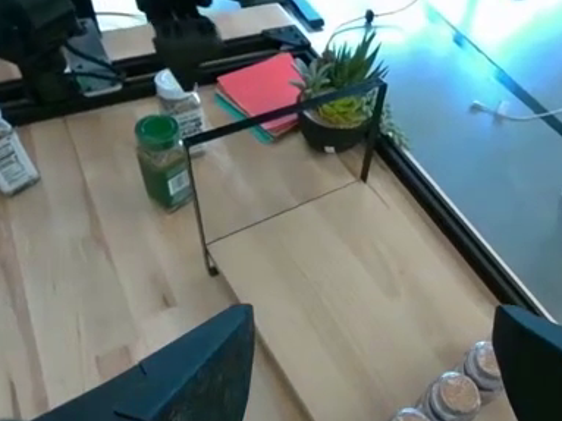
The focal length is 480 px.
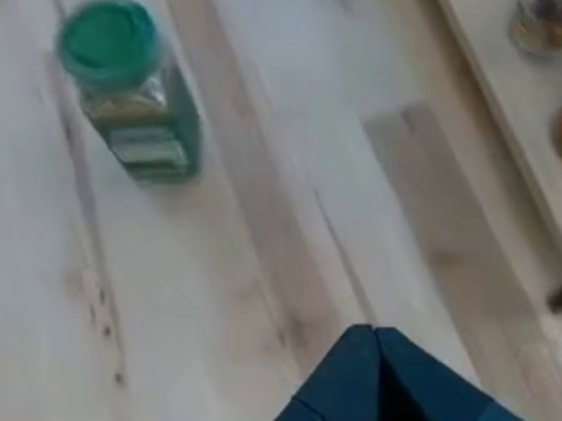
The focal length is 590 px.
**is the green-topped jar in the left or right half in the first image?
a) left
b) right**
a

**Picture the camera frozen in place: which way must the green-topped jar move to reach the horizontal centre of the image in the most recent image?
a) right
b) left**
a

